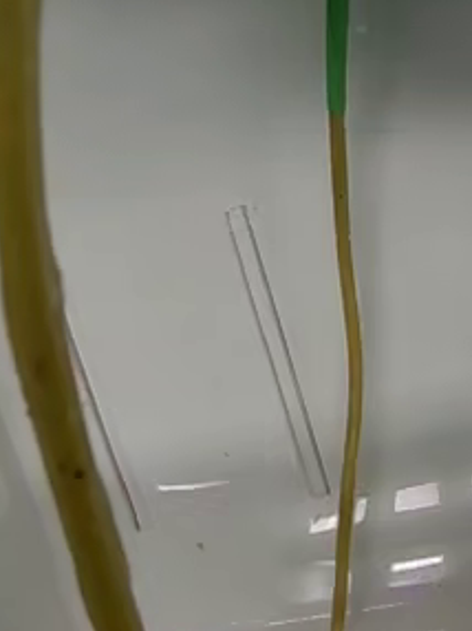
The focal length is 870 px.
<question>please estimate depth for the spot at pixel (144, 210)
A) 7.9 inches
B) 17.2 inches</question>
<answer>A</answer>
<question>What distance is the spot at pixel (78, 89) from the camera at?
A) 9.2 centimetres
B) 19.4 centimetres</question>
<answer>B</answer>
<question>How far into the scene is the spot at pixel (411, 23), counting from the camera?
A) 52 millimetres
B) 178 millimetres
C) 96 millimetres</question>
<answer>B</answer>
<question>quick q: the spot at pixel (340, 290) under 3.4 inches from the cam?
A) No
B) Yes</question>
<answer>A</answer>
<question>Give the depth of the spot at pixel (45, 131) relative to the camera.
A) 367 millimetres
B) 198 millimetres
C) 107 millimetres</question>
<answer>B</answer>
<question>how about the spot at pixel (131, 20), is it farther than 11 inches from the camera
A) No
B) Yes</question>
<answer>A</answer>
